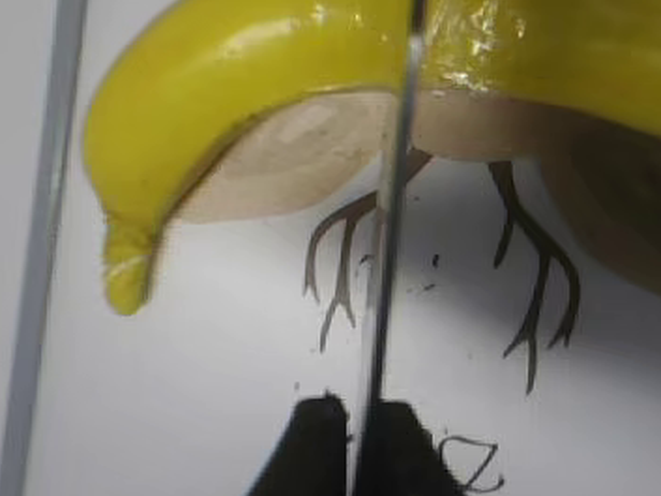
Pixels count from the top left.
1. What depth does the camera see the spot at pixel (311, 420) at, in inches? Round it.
4 in.
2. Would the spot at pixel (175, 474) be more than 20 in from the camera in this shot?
No.
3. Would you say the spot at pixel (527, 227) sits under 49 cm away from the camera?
Yes.
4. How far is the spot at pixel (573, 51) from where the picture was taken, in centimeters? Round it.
19 cm.
